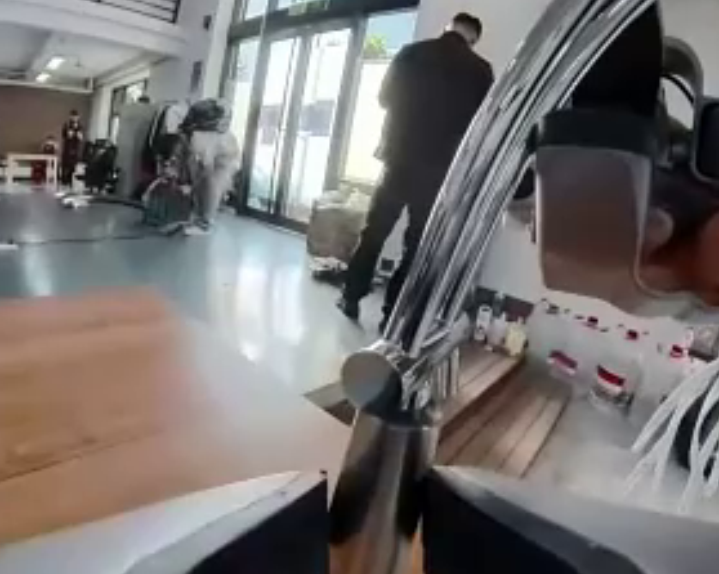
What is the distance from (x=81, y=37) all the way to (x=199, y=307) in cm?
556.9

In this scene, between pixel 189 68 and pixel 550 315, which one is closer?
pixel 550 315

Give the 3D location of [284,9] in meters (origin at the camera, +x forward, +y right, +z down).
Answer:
(4.354, -0.987, -3.599)

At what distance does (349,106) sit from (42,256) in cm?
316.1

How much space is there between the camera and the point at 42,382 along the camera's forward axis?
42.3 centimetres

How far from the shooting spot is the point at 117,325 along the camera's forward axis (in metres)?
0.61

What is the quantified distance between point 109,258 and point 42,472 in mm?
2772

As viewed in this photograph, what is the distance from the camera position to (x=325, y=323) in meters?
2.17

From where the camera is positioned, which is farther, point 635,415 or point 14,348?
point 635,415

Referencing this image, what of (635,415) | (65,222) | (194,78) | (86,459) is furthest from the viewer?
(194,78)

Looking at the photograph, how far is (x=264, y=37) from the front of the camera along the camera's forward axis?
4624mm

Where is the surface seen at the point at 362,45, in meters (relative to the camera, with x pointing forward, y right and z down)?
(3.757, 0.015, -2.595)

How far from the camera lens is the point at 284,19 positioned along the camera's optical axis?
172.62 inches

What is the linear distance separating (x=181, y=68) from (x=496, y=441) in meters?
6.67

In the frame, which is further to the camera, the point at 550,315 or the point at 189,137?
the point at 189,137

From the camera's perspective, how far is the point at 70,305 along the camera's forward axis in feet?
2.12

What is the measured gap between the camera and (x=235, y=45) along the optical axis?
16.731 feet

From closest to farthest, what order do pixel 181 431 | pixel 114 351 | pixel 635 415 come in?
pixel 181 431
pixel 114 351
pixel 635 415

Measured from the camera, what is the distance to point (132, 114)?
559.5cm

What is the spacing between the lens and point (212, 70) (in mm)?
5143

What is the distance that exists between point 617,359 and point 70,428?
2.72 m

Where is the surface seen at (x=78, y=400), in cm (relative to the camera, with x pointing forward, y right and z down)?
(41.0, -34.4, 13.9)

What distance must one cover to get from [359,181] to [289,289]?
5.904 feet
